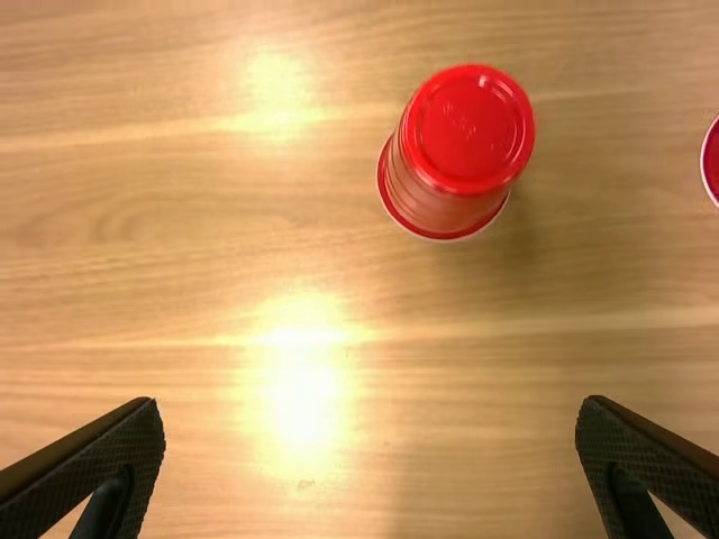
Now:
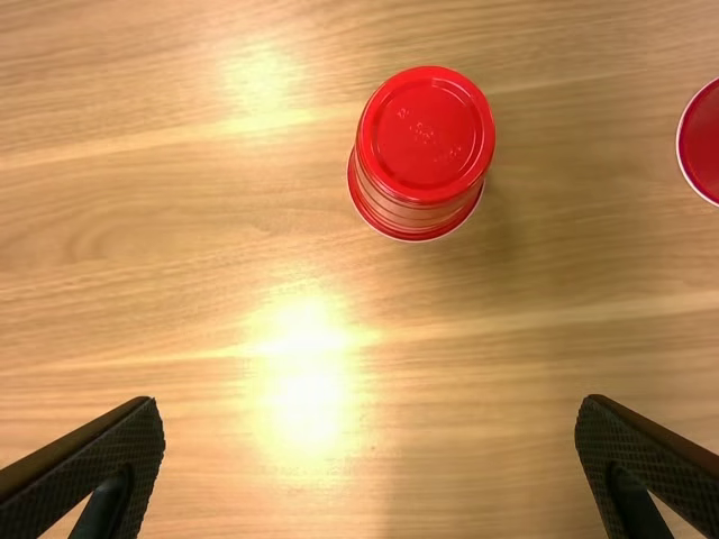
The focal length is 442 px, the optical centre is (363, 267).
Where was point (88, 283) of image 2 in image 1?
[114, 264]
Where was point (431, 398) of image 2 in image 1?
[448, 396]
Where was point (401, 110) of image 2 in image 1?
[446, 105]
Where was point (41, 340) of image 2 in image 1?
[63, 318]
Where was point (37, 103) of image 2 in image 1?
[79, 86]
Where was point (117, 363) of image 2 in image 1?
[137, 345]
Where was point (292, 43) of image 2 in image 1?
[331, 41]
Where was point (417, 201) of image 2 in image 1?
[457, 193]
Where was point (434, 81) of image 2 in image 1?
[480, 78]
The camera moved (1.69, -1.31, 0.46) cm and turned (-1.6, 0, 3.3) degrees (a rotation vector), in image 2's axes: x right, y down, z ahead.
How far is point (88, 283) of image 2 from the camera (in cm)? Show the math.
Same point in image 1: (114, 264)
Lens distortion: small
With the camera's turn undone = (114, 264) rotated by (1.6, 0, -3.3) degrees = (114, 266)
Shift in x = 114 − 88 = 26 px
Pixels from centre = 114 − 363 = -249 px
Depth = (focal length × move right − pixels from centre × move ahead) ÷ shift = (442 × 1.69 − (-249) × 0.46) ÷ 26 = (746.98 − (-114.54)) ÷ 26 = 861.52 ÷ 26 = 33.1 cm
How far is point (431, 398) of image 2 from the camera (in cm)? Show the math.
Same point in image 1: (448, 396)
Lens distortion: small
With the camera's turn undone = (448, 396) rotated by (1.6, 0, -3.3) degrees = (454, 378)
Shift in x = 454 − 431 = 23 px
Pixels from centre = 454 − 363 = 91 px
Depth = (focal length × move right − pixels from centre × move ahead) ÷ shift = (442 × 1.69 − 91 × 0.46) ÷ 23 = (746.98 − 41.86) ÷ 23 = 705.12 ÷ 23 = 30.7 cm
